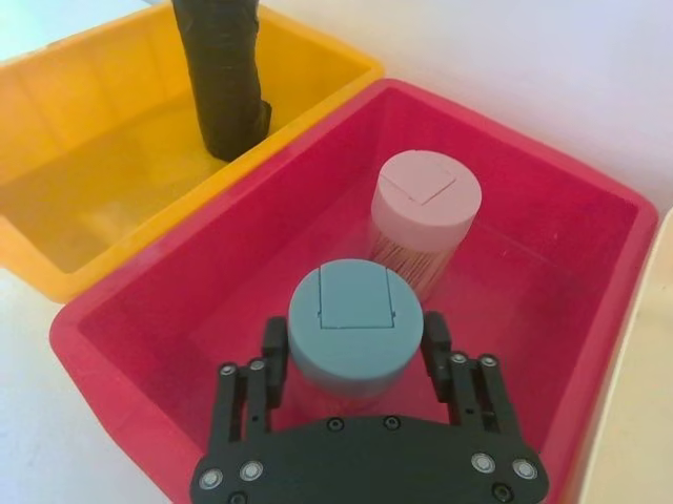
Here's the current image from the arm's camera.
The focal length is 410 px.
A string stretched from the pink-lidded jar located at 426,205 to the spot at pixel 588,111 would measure 14.1 cm.
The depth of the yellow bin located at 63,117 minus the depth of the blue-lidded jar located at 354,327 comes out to 13.4 cm.
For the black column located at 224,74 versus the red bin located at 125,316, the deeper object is the black column.
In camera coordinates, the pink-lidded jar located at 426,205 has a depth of 18.3 cm.
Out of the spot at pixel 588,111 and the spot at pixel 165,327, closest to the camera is the spot at pixel 165,327.
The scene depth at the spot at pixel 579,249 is 24.3 cm.
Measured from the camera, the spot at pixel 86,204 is 28.0 cm away.
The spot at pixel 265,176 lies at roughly 20.6 cm from the camera.
